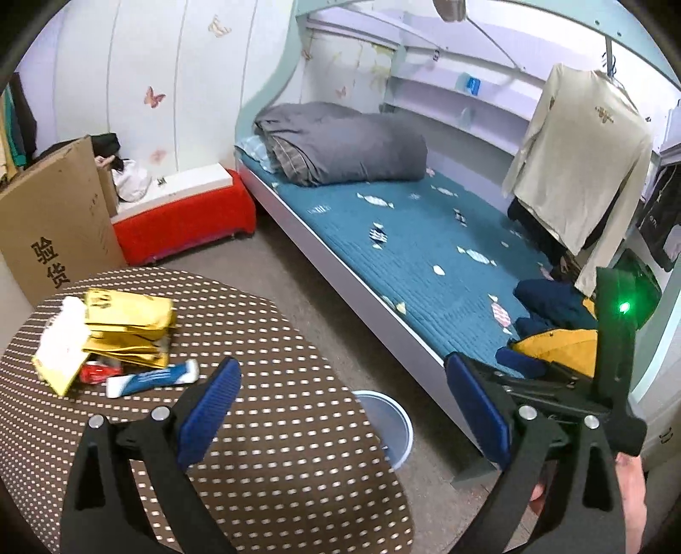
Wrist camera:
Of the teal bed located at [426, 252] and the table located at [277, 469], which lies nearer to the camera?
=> The table.
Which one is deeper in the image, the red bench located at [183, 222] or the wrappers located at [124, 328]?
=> The red bench.
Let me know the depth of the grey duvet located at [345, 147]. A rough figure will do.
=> Around 1087 mm.
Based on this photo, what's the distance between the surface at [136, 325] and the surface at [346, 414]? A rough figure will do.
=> Around 195 mm.
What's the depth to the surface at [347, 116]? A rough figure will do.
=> Around 1257 mm.
